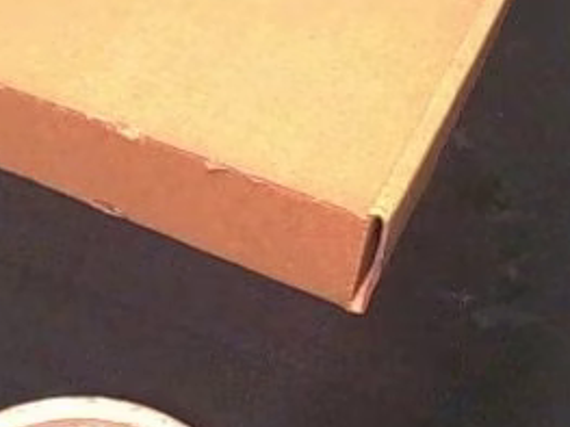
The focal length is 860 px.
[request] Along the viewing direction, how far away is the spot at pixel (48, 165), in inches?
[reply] 9.7 in
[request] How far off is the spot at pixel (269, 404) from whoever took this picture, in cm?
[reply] 21.3 cm
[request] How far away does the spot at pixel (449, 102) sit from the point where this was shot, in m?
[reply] 0.233 m
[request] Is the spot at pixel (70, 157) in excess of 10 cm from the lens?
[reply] yes
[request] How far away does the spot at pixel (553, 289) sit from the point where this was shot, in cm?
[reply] 24.2 cm
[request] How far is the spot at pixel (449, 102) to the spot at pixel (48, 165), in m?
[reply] 0.114 m
